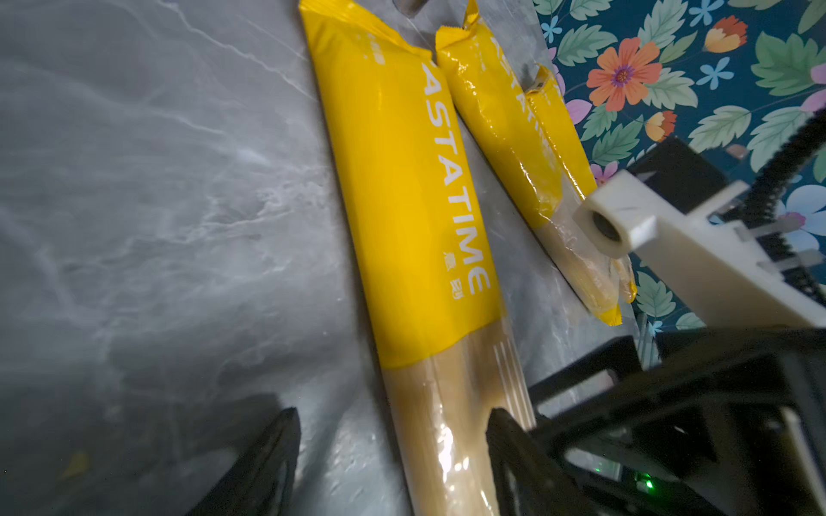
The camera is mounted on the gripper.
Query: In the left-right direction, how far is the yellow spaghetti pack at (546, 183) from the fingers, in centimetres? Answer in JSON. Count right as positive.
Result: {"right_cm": 12.7}
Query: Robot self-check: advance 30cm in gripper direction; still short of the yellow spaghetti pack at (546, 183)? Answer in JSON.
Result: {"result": false}
